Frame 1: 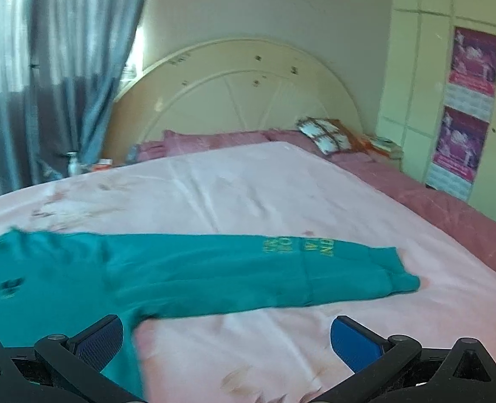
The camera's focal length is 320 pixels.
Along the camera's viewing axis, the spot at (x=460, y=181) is 176 cm out.
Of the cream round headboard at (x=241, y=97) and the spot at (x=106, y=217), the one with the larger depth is the cream round headboard at (x=241, y=97).
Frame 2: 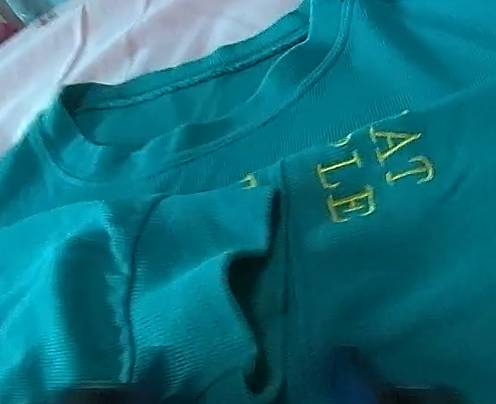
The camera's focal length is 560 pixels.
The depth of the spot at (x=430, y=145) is 18 cm.
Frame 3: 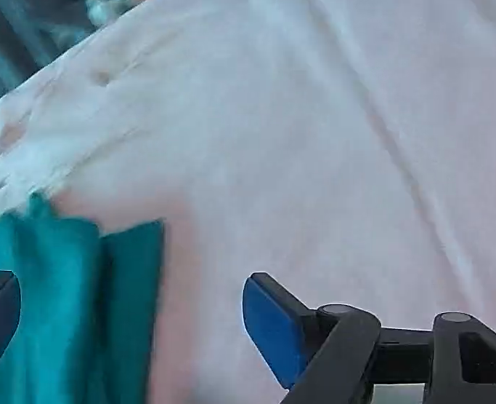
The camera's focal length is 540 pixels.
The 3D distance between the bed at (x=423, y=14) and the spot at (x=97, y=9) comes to 122 cm.
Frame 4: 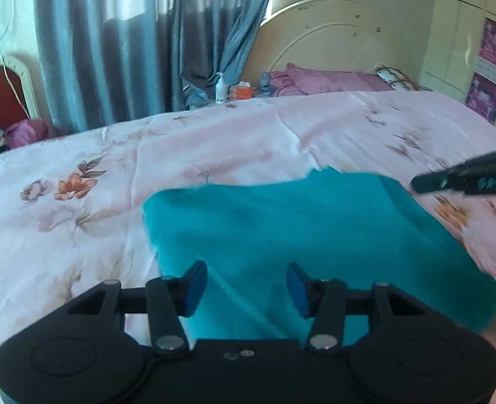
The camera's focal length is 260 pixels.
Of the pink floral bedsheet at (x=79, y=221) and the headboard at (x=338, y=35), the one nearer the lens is the pink floral bedsheet.
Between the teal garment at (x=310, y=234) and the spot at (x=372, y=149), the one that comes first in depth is the teal garment at (x=310, y=234).
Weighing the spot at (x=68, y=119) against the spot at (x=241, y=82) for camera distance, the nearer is the spot at (x=68, y=119).
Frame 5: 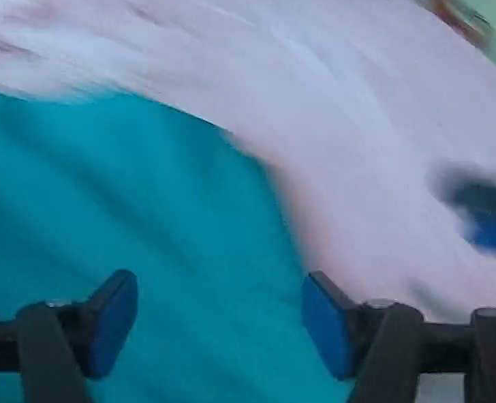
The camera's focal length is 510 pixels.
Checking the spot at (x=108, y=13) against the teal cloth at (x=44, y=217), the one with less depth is the teal cloth at (x=44, y=217).
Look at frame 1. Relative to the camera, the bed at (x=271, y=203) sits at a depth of 55 cm.
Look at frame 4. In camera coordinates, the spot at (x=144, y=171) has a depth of 27 cm.
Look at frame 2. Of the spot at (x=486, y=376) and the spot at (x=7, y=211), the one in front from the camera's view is the spot at (x=486, y=376).
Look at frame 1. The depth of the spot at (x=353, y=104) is 210 cm.
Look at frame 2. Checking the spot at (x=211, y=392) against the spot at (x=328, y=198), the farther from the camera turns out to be the spot at (x=328, y=198).
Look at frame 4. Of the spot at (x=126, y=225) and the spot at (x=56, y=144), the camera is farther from the spot at (x=56, y=144).
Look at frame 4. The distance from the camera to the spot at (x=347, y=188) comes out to 25 cm.
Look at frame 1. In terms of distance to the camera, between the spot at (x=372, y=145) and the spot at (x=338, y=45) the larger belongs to the spot at (x=372, y=145).
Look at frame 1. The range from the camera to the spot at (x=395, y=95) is 213 cm.
